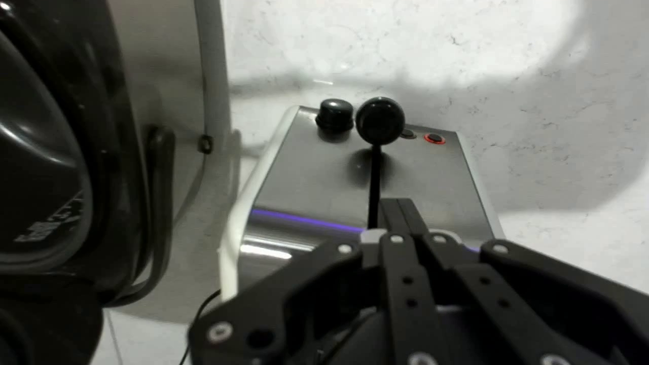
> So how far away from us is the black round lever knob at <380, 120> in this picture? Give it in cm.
Its depth is about 23.2 centimetres.
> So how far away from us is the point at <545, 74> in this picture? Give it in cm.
Its depth is about 29.5 centimetres.
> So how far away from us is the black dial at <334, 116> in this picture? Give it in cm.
Its depth is about 26.9 centimetres.
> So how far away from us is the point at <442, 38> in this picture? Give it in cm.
Its depth is about 28.9 centimetres.
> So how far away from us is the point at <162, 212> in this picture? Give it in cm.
Its depth is about 24.8 centimetres.
